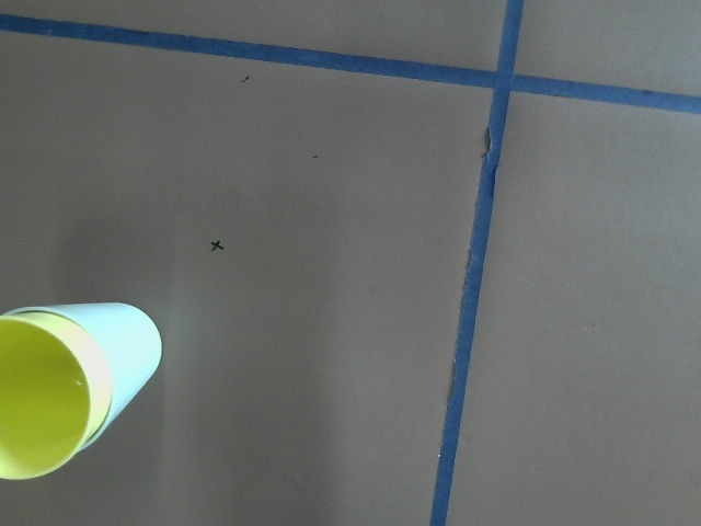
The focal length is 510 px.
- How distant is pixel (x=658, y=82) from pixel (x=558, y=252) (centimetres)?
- about 11.9 centimetres
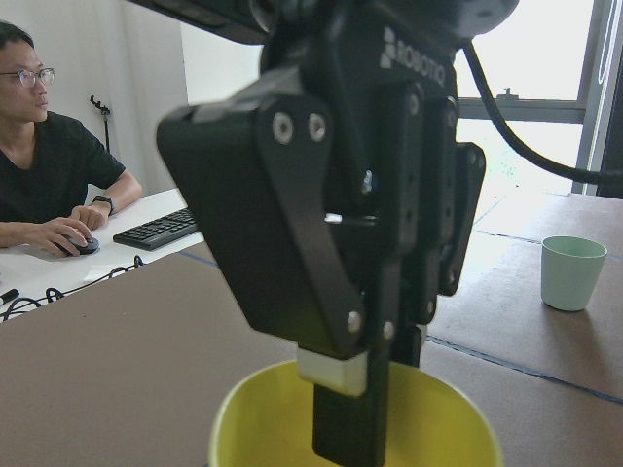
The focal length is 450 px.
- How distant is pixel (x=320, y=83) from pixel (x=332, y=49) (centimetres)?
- about 0.8 centimetres
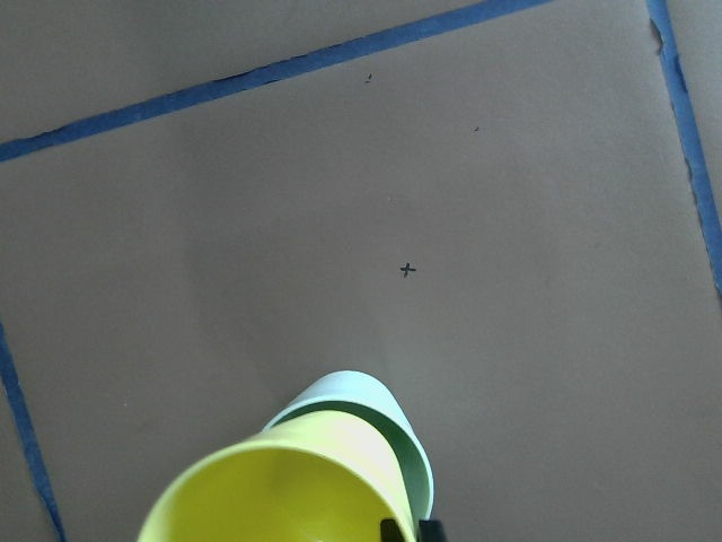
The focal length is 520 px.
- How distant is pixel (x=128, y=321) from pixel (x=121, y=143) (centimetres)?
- about 9.9 centimetres
